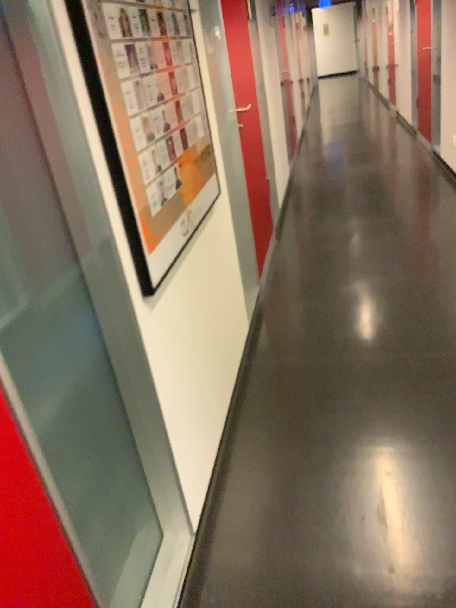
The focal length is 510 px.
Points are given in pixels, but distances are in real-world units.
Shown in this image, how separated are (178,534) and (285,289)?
1.84 m

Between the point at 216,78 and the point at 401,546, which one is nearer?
the point at 401,546

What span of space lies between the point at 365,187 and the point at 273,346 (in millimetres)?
2809

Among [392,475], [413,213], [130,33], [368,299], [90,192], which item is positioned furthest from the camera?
[413,213]

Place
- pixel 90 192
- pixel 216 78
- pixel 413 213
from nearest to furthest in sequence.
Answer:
1. pixel 90 192
2. pixel 216 78
3. pixel 413 213

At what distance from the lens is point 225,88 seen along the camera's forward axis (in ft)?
8.05

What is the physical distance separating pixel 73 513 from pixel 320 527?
2.96 feet

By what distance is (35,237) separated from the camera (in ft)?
3.27

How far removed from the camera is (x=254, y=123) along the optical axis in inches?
123

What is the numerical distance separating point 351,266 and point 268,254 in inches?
23.5

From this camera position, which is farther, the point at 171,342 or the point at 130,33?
the point at 171,342

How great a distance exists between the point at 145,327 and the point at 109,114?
1.61 ft

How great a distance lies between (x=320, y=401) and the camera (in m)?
2.11

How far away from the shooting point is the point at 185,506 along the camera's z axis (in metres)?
1.51

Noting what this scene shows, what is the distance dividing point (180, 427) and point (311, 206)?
11.0 ft

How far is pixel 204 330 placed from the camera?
1.80 metres

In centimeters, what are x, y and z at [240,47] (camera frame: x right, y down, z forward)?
(7, -138, 283)

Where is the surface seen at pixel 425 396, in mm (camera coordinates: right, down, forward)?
(787, 394, 2033)

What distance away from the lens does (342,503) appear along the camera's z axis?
5.33ft

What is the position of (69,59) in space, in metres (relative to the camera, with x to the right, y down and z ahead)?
(-0.30, -0.46, 0.98)

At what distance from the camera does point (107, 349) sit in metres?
1.25

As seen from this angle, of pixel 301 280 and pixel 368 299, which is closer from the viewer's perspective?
pixel 368 299

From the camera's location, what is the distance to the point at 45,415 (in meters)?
0.91
